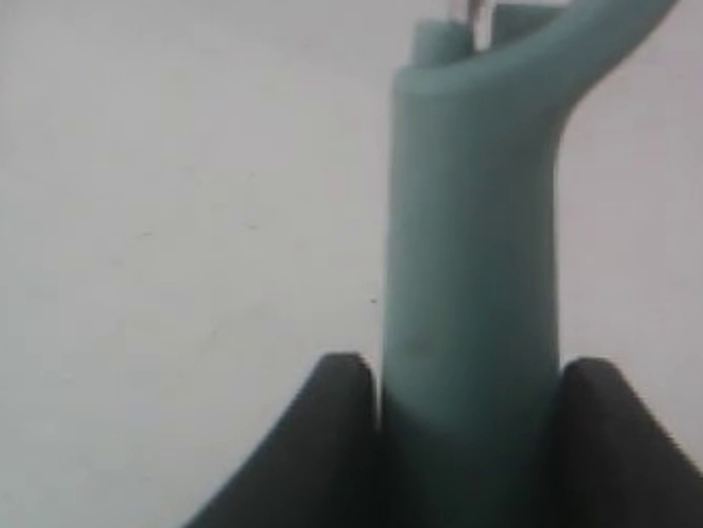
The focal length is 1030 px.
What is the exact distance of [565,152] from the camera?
23.4cm

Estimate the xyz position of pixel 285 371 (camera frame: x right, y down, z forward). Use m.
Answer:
(-0.015, 0.024, 0.244)

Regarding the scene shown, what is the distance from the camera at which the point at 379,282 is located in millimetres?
239

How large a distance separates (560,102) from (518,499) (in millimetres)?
43

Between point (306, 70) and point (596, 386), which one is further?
point (306, 70)

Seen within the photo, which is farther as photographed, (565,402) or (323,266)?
(323,266)

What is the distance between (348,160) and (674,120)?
76 millimetres

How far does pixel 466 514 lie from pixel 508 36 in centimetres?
5.1

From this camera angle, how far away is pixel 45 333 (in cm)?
24.8

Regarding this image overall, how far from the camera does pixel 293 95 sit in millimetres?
238

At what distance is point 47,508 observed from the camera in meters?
0.252

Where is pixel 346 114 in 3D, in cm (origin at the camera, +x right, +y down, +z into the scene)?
(-0.1, -3.4, 23.7)

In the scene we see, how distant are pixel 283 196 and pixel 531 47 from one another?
5.38 inches

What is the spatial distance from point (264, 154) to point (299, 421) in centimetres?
13.8

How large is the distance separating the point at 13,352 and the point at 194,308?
4.2cm

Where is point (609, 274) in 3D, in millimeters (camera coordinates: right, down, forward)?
(59, 3, 235)

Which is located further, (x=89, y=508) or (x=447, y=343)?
(x=89, y=508)

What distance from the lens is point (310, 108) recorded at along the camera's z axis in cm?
23.7

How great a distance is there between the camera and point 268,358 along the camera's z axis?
0.800ft

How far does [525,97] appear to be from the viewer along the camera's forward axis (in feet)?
0.351

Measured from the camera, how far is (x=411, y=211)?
4.36 inches
